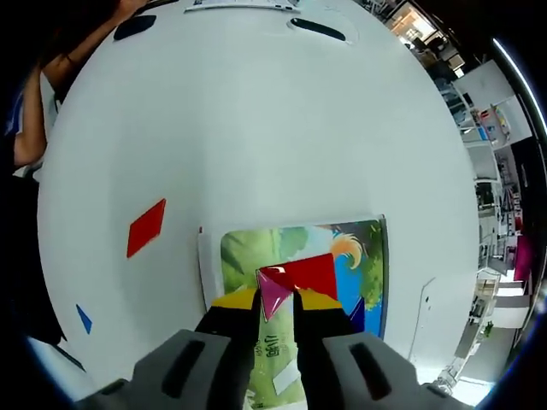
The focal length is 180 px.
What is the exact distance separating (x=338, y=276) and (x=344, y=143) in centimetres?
14.3

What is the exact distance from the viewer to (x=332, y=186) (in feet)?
0.58

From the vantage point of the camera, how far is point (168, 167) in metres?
0.14

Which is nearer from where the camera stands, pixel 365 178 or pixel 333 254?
pixel 333 254

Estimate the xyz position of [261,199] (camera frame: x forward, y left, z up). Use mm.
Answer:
(155, 13, 6)

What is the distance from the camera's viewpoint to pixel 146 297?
0.378 ft

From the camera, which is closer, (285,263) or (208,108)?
(285,263)

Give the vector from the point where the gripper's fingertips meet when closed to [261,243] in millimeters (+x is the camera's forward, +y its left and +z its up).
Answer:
(2, 21, 28)

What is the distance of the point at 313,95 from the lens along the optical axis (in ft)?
0.62

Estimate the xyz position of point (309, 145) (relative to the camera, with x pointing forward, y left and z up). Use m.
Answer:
(0.176, -0.035, 0.062)

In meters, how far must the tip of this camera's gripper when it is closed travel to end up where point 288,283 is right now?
0.004

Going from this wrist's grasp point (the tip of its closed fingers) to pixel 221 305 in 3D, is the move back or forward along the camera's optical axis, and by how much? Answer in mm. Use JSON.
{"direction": "back", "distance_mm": 45}

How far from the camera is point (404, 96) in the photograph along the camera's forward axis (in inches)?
10.72

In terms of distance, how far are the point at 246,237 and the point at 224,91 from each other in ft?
0.50

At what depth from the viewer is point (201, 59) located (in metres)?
0.16

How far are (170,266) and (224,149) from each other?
0.371ft

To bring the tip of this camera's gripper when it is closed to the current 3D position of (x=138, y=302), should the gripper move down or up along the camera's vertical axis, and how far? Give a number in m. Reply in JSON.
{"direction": "down", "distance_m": 0.033}

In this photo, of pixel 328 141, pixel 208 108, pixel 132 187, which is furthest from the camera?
pixel 328 141

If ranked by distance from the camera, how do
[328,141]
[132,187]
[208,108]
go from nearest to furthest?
[132,187]
[208,108]
[328,141]

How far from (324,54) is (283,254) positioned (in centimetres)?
31.6

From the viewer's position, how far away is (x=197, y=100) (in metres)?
0.15

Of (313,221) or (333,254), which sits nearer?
(333,254)

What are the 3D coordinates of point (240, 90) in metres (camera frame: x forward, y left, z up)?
(0.166, 0.039, 0.127)

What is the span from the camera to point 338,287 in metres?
0.14

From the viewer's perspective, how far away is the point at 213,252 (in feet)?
0.39

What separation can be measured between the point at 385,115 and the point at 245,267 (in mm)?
295

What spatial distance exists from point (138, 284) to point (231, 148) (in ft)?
0.50
